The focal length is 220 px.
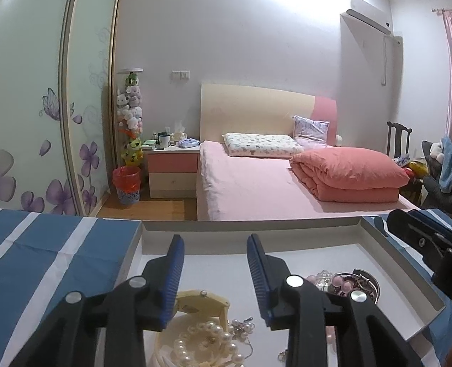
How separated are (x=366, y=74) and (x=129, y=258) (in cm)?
298.1

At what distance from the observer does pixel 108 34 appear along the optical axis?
1460 millimetres

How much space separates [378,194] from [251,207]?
81.1cm

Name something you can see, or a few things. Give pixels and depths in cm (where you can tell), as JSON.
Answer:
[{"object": "blue-and-white striped cloth", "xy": [21, 251]}, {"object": "shallow white tray", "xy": [404, 277]}, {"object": "white pearl strand", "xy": [212, 364]}, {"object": "pink bed", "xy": [270, 183], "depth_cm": 127.5}, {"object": "cream wristwatch", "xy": [206, 302], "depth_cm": 15.1}, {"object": "small earring", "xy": [282, 356]}]

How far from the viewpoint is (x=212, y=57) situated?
1.829 metres

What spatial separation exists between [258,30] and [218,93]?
802 millimetres

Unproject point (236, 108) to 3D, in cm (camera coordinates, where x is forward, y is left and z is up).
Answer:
(198.4, -10.1, 70.1)

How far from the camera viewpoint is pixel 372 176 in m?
1.033

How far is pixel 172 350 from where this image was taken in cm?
11.8

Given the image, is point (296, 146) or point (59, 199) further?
point (296, 146)

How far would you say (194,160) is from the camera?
1.804m

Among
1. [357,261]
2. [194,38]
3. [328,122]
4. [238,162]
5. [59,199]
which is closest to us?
[357,261]

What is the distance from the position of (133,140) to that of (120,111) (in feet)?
0.984

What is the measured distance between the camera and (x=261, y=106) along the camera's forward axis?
2000mm

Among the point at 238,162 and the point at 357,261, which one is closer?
the point at 357,261

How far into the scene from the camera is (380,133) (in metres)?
2.355

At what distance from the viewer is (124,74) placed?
1.689 meters

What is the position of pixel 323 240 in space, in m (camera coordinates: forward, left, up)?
(0.281, -0.139, -0.080)
